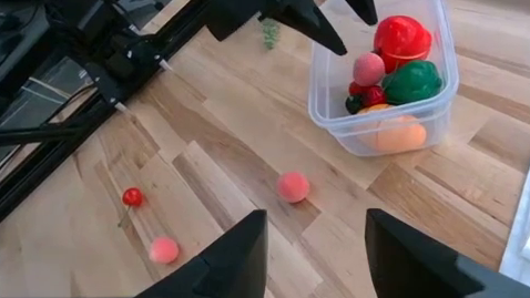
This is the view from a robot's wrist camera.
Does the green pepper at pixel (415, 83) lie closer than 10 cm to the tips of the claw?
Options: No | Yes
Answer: No
